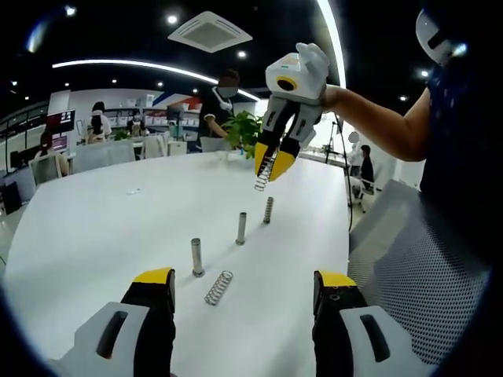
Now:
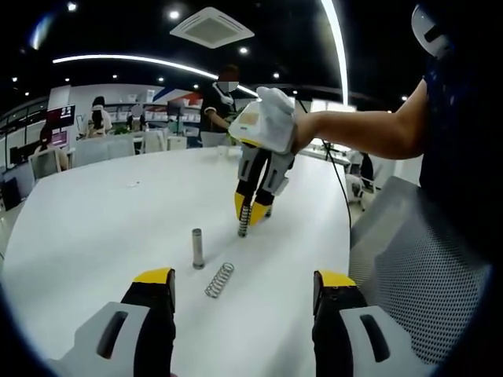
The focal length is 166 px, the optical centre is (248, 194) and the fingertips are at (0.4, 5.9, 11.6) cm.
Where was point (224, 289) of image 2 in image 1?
[223, 296]
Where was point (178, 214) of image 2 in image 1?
[177, 221]
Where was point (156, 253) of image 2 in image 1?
[156, 261]
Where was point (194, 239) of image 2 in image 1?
[193, 248]
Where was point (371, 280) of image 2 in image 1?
[370, 284]
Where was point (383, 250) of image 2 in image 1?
[382, 253]
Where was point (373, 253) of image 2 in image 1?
[373, 256]
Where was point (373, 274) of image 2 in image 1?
[373, 278]
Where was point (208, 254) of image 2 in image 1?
[207, 263]
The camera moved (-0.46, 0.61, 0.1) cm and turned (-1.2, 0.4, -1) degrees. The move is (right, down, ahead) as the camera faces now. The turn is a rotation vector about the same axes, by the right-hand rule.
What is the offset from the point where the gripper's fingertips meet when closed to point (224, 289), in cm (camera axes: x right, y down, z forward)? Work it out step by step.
Match in image 1: (223, 296)
Lens distortion: too large to triangulate
Estimated depth ≈ 17.3 cm
Right of the camera ≈ -2.8 cm
Down from the camera ≈ 11.2 cm
From the fingertips = (right, down, depth) − fingertips = (-2.8, 11.2, 17.3) − (0.4, 5.9, 11.6) = (-3.2, 5.3, 5.7) cm
Would the fingertips close on that exact spot? no
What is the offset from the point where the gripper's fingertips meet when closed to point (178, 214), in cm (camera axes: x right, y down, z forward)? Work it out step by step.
Match in image 1: (177, 221)
Lens distortion: small
Corrected for the turn = (177, 221) rotated by (1.2, -0.4, 1) degrees = (175, 216)
Parallax in x = 175 − 178 = -3 px, too small to triangulate
Estimated depth ≈ 31.8 cm
Right of the camera ≈ -14.4 cm
Down from the camera ≈ 3.9 cm
From the fingertips = (right, down, depth) − fingertips = (-14.4, 3.9, 31.8) − (0.4, 5.9, 11.6) = (-14.8, -2.0, 20.2) cm
Would the fingertips close on that exact spot? no
